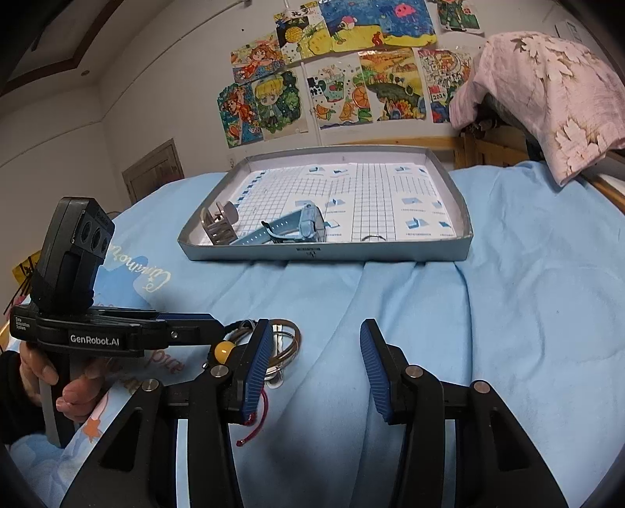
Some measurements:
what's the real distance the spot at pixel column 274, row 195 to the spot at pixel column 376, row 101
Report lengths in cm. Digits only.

88.9

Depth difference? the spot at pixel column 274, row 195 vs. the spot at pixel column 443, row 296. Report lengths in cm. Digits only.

18.5

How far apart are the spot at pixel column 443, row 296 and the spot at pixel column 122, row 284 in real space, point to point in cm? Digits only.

37.8

